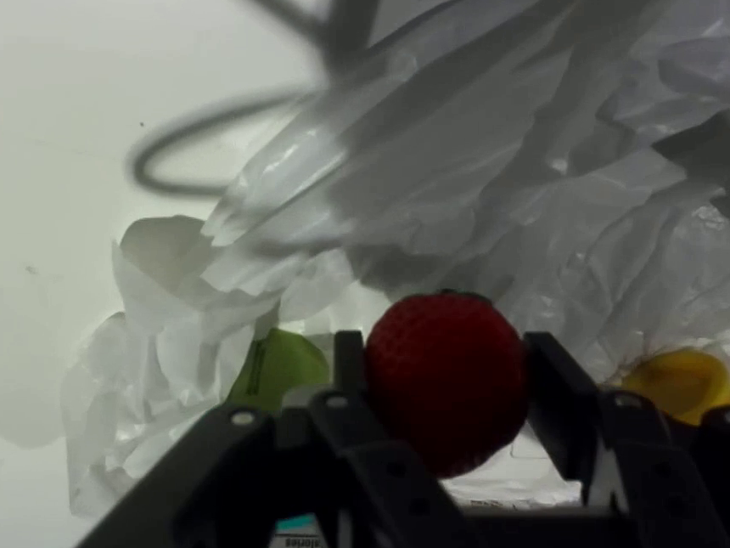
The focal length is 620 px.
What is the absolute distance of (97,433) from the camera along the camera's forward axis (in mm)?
200

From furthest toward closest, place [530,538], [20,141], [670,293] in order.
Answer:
[670,293] > [20,141] > [530,538]

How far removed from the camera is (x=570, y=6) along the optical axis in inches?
6.08

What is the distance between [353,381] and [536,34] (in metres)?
0.094

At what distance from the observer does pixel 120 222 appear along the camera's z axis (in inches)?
8.35

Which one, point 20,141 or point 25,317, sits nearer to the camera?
point 20,141

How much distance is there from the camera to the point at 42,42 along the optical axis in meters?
0.178

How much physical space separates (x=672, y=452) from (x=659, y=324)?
0.449 feet

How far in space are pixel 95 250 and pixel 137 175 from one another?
3.6 cm

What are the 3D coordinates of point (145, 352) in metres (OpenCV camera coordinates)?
(-0.064, 0.023, 0.177)

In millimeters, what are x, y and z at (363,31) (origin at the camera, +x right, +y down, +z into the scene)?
(-1, -68, 177)

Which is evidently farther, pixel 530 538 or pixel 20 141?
pixel 20 141

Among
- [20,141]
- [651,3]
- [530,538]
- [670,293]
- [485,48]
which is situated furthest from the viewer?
[670,293]

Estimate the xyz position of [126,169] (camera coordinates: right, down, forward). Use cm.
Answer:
(-7.8, -3.4, 20.1)

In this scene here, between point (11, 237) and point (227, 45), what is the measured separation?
108mm

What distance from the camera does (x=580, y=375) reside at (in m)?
0.142

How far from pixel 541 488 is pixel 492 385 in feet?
0.461

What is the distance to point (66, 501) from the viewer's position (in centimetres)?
30.4

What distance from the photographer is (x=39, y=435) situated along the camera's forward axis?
276 millimetres

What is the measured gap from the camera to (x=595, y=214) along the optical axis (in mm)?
204

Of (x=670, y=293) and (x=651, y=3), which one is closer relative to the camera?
(x=651, y=3)

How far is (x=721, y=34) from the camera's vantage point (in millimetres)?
132

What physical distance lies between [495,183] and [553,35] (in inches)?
1.44
